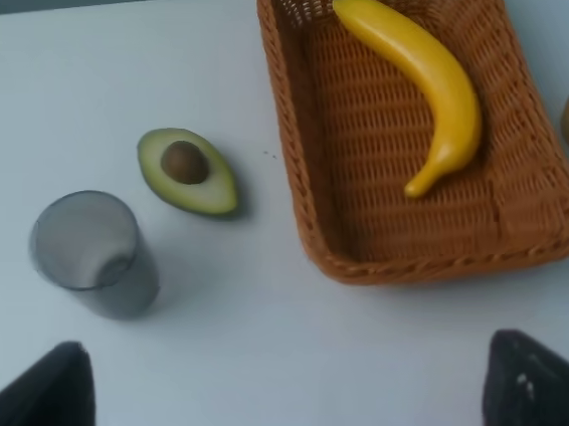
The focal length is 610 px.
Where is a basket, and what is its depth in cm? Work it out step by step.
Pixel: (300, 180)
Endpoints: (281, 137), (536, 91)
Size in pixels = √((536 - 281)² + (137 - 91)²) = 259 px
Physical size ≈ 19.4 cm
Distance = focal length × physical size / size in pixels = 610 × 19.4 / 259 = 45.7 cm
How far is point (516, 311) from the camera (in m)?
0.47
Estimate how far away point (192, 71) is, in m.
0.57
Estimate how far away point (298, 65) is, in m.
0.54
